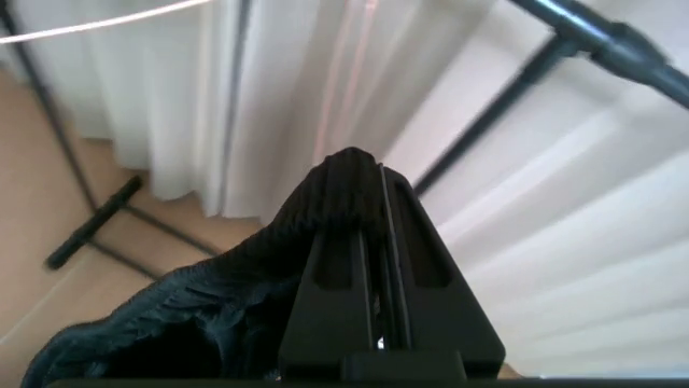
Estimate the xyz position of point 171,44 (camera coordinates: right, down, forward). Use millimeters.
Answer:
(-377, -332, 759)

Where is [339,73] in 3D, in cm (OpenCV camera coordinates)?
(-0.6, -24.8, 71.1)

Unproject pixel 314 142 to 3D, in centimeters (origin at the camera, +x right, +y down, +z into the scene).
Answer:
(-7.1, -13.5, 90.2)

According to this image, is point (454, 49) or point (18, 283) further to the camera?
point (18, 283)

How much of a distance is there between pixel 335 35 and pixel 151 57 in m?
0.465

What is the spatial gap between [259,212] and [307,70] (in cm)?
68.6

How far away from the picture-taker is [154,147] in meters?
1.091

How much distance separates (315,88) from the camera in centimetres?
76.6

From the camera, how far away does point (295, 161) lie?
99.4 cm

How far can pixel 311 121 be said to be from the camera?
0.847 metres

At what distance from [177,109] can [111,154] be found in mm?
555

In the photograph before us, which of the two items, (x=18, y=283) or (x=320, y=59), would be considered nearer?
(x=320, y=59)

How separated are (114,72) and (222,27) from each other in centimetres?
35.0

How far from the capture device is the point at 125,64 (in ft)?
2.706

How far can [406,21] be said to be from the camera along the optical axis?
22.87 inches

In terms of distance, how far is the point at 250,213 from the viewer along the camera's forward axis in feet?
4.333

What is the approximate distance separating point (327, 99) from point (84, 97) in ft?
2.432

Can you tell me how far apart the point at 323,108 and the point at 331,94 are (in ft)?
0.159

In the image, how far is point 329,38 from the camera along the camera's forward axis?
66.3 centimetres

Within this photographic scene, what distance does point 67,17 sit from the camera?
29.81 inches

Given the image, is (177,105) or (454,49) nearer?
(454,49)
